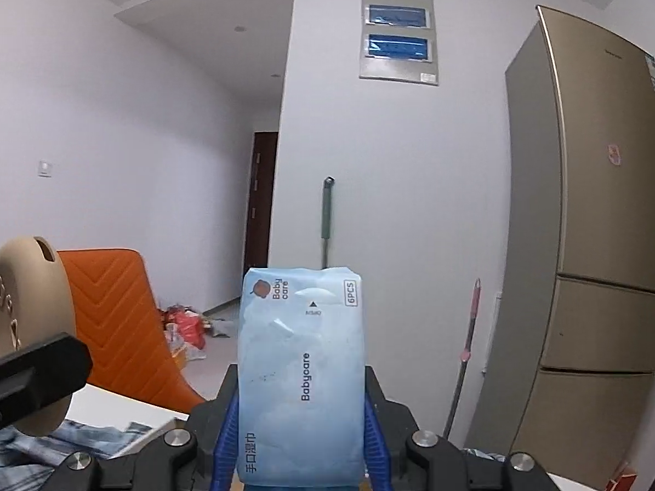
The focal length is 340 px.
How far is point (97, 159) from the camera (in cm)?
175.7
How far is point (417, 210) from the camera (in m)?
1.207
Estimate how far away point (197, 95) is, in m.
2.667
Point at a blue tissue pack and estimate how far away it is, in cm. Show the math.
Pixel: (302, 326)
Endpoints: (238, 383), (364, 383)
Size in pixels = 364 - 238 = 126 px
Physical size ≈ 3.9 cm
Distance = focal length · physical size / size in pixels = 340 · 3.9 / 126 = 10.5 cm
